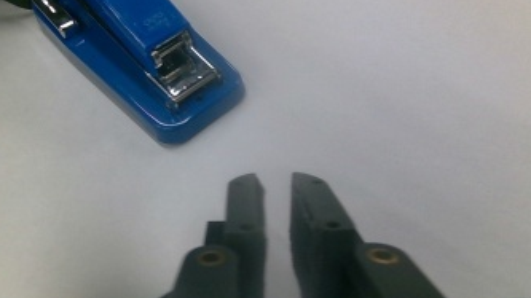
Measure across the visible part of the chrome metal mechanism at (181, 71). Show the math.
True size: about 2.2 cm
Endpoints: (161, 45), (196, 89)
Size in the image = sqrt((196 - 161)^2 + (89 - 45)^2) = 56 px
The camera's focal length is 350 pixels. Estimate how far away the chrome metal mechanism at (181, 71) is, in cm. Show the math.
Distance from the camera = focal length * true size / size in the image = 350 * 2.2 / 56 = 13.8 cm
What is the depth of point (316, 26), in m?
0.189
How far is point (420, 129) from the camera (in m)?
0.154
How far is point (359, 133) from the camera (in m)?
0.155
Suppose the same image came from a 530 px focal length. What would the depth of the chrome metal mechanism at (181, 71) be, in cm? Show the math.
Distance from the camera = focal length * true size / size in the image = 530 * 2.2 / 56 = 20.8 cm
